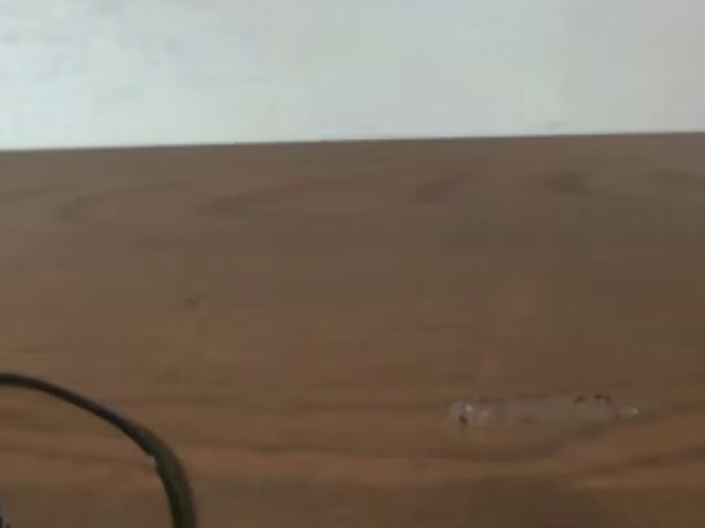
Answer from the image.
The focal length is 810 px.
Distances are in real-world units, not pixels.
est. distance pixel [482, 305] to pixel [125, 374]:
7.1 in
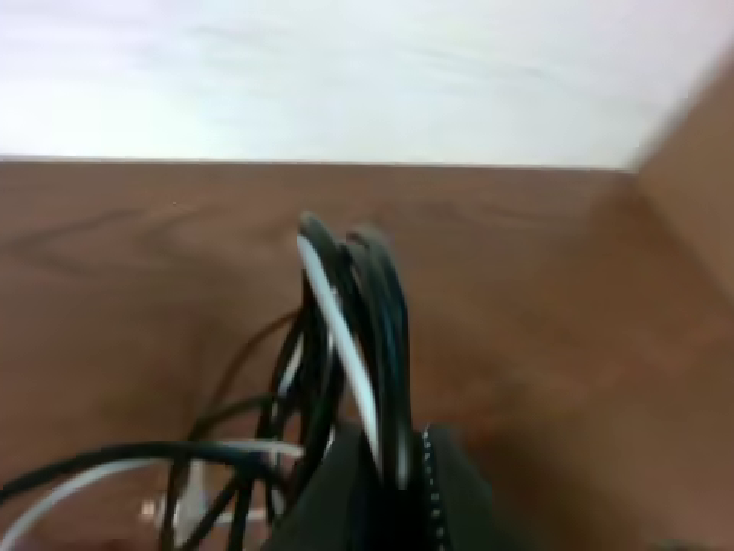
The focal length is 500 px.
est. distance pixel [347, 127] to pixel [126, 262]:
10.8 in
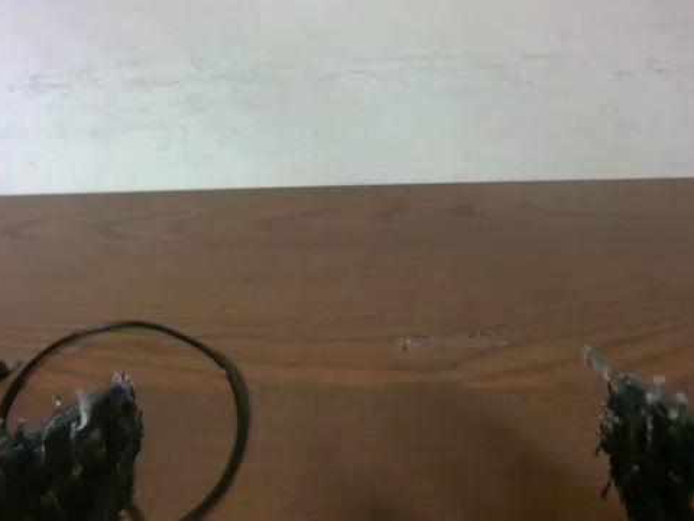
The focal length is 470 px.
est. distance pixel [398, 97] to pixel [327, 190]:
5.6 in
